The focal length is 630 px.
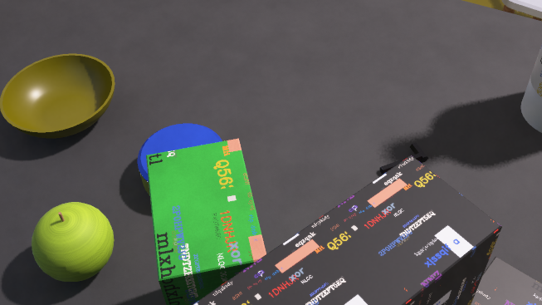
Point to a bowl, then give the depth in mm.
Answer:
(58, 95), 709 mm

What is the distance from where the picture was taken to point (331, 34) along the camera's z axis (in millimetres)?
767

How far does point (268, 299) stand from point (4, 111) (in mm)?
459

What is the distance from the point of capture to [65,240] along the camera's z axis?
51.2 centimetres

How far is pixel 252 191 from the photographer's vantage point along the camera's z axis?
613mm

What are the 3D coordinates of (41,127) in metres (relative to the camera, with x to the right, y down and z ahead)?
(-0.248, -0.027, 0.676)

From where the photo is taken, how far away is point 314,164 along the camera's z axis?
0.633 meters

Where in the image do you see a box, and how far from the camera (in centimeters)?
(201, 222), 38.6 centimeters

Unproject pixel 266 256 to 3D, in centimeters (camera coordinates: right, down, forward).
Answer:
(-0.3, 5.2, 31.7)

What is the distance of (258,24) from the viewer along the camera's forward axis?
78.6cm

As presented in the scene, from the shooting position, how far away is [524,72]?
27.87 inches

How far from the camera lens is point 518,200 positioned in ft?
1.949

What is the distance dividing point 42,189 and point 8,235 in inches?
2.25

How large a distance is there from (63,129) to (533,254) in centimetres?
45.5

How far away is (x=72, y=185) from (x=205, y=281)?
0.303 m

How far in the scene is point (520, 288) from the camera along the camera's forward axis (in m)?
0.491
